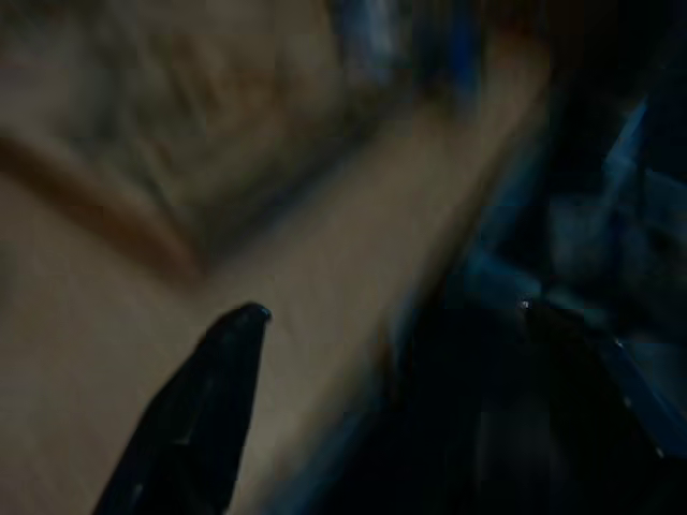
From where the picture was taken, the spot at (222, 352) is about 8.2 centimetres away.
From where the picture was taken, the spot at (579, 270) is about 88.5 centimetres away.
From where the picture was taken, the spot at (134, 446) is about 6.5 centimetres away.
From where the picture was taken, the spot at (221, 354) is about 8.1 centimetres away.
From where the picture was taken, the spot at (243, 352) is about 8.8 centimetres away.
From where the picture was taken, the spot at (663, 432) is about 6.5 centimetres away.
